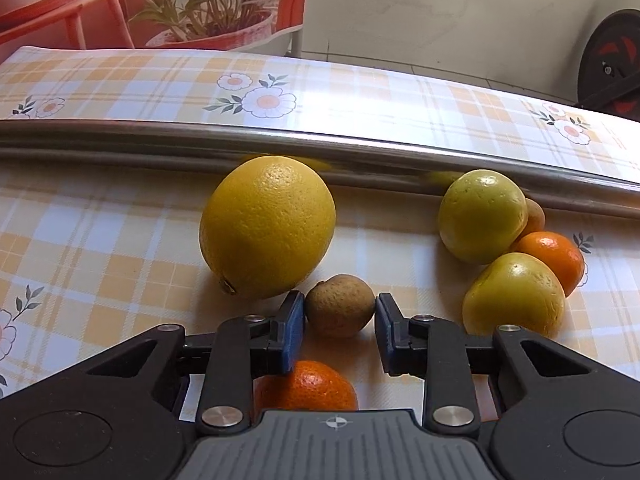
distance the small brown kiwi at pixel <340, 307> to the large yellow grapefruit at pixel <269, 227>	4.0 cm
closest between the small tan fruit at pixel <535, 215> and the small brown kiwi at pixel <340, 307>	The small brown kiwi
larger camera distance the orange at pixel <306, 388> or the long steel pipe at pixel <135, 144>	The long steel pipe
object width the large yellow grapefruit at pixel <269, 227>	5.8 cm
